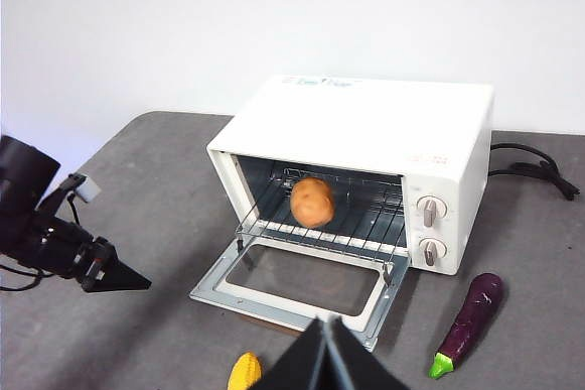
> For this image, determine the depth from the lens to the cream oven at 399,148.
56.5 cm.
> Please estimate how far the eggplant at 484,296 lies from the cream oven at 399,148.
22.1 cm.
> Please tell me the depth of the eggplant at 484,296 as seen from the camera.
59.0 cm.
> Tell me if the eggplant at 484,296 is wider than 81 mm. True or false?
False.
